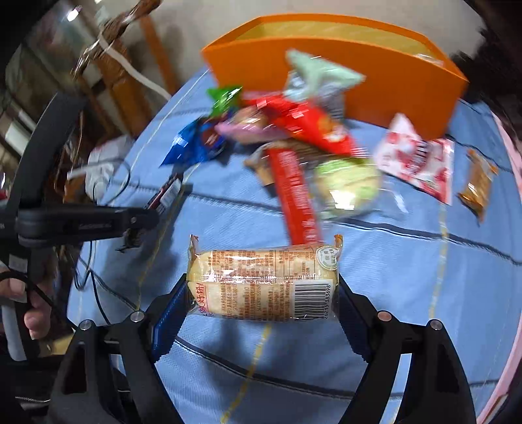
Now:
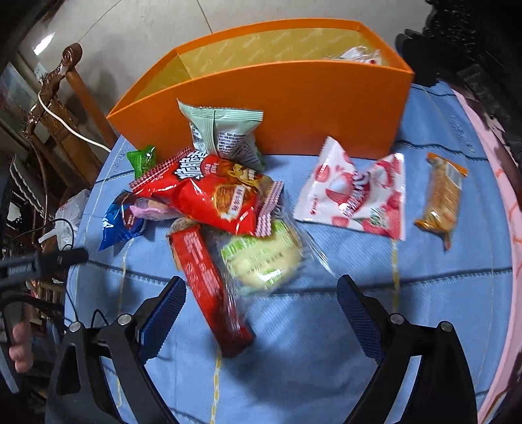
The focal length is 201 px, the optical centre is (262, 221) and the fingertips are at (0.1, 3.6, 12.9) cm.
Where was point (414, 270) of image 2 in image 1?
[456, 231]
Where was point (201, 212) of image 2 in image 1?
[308, 130]
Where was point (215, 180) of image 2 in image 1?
[319, 112]
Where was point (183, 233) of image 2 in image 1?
[279, 150]
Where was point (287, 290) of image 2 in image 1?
[361, 221]
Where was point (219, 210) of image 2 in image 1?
[323, 133]
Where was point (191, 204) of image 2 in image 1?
[300, 123]
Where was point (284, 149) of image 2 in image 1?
[358, 115]
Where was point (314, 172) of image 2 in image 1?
[385, 136]
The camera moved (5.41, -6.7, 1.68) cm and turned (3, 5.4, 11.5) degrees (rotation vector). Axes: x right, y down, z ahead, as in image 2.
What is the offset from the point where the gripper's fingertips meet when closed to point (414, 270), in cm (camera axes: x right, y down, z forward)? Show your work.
Match in image 1: (456, 231)
Lens distortion: too large to triangulate
Depth ≈ 14.2 cm
Right of the camera ≈ 14.1 cm
Down from the camera ≈ 4.5 cm
Offset = (right, down, depth) - fingertips = (14.1, 4.5, 14.2) - (0.1, 3.6, 12.9) = (14.0, 0.9, 1.3) cm
Between the fingers? no
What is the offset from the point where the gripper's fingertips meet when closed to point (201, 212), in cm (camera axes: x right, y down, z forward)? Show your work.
Match in image 1: (308, 130)
Lens distortion: too large to triangulate
Depth ≈ 14.4 cm
Right of the camera = (x - centre x) * depth / focal length = (201 - 262) * 14.4 / 201 = -4.4 cm
Down from the camera = (y - centre y) * depth / focal length = (212 - 221) * 14.4 / 201 = -0.6 cm
Offset = (right, down, depth) - fingertips = (-4.4, -0.6, 14.4) - (0.1, 3.6, 12.9) = (-4.5, -4.2, 1.5) cm
Between the fingers? no
